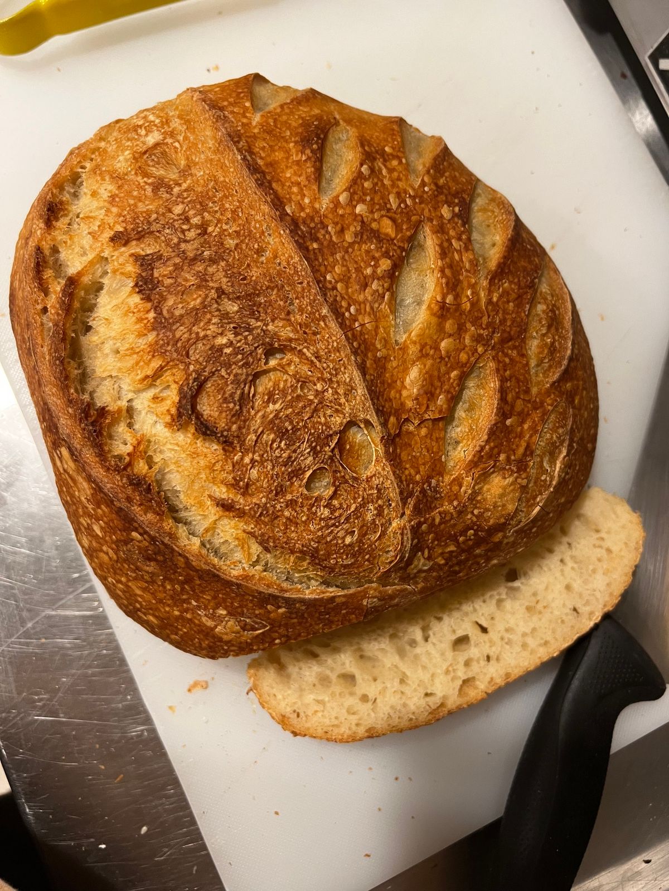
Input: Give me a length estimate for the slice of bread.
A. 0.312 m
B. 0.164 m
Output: B
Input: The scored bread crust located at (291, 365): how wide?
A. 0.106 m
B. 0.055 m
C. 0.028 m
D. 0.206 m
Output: D
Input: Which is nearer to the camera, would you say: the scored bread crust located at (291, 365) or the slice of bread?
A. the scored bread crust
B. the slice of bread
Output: A
